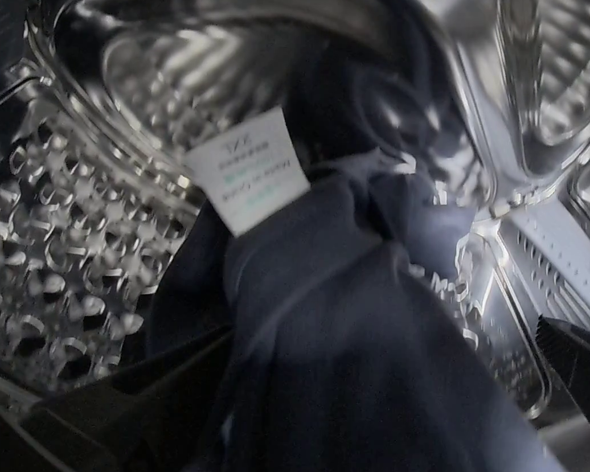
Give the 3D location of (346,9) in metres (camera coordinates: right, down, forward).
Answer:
(0.021, -0.121, 0.129)

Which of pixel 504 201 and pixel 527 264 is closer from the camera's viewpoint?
pixel 527 264

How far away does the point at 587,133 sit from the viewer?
159mm

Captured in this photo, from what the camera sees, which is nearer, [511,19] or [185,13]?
[511,19]

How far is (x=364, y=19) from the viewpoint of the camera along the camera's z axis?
5.18 inches

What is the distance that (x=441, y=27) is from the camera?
0.388ft

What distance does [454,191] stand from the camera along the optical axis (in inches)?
8.76

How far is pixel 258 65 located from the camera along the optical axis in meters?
0.173

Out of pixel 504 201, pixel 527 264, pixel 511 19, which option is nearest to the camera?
pixel 511 19

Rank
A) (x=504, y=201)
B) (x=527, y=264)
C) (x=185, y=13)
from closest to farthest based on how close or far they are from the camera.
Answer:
(x=185, y=13) → (x=527, y=264) → (x=504, y=201)

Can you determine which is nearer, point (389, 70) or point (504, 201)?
point (389, 70)

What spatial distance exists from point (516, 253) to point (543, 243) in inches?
0.94

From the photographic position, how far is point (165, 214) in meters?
0.234

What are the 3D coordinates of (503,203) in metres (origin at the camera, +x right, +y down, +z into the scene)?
(0.182, -0.023, 0.218)

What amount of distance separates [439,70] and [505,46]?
46 mm

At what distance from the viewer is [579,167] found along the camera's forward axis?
0.175m

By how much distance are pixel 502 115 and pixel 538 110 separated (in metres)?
0.038

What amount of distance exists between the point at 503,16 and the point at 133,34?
0.232 meters

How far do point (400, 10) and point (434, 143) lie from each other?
0.339ft

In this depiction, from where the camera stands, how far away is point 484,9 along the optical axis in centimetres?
10.6

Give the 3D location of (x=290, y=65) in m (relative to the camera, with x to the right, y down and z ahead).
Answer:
(-0.008, -0.106, 0.170)

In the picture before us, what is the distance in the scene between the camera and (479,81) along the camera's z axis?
141mm

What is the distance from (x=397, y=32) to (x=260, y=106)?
105 mm
